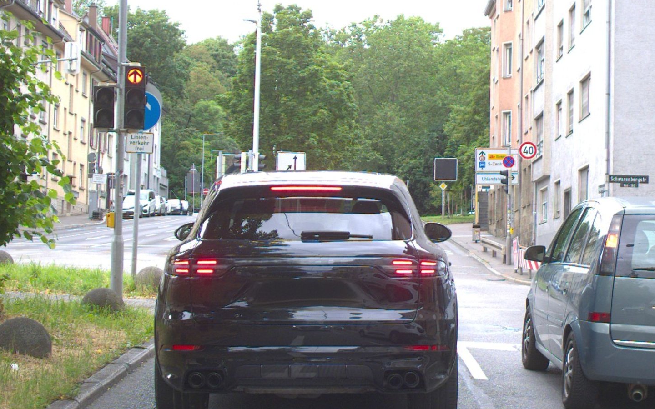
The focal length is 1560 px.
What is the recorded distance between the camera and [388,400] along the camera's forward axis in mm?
9987

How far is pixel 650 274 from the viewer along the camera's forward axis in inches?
429

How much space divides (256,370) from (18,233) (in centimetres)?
605

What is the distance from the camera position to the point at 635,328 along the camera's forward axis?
1074cm

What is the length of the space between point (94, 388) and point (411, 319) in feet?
9.71

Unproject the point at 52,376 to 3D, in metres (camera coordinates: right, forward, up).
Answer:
(-2.06, 11.74, -1.29)

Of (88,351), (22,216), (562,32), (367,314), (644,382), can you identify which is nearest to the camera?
(367,314)

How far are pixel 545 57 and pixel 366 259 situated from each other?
5304 cm

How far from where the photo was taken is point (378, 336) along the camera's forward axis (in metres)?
9.46

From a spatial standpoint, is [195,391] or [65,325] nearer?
[195,391]

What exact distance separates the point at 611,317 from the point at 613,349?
8.7 inches

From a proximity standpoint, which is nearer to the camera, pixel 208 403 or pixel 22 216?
pixel 208 403

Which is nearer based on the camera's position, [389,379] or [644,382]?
[389,379]

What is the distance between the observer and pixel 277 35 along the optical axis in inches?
2641

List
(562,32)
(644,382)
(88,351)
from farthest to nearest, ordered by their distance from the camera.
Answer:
(562,32) → (88,351) → (644,382)

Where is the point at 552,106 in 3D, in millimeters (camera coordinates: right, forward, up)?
(8232, 56861, 3580)

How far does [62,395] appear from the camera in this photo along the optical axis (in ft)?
35.2

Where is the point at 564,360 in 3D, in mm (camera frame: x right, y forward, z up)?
(1897, 12447, -1241)

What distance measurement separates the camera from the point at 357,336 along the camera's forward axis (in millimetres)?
9409

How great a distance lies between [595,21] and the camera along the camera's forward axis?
156 ft

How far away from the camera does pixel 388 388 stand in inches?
375

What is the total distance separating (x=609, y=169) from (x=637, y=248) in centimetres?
3307

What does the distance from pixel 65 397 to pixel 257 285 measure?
2.04 metres
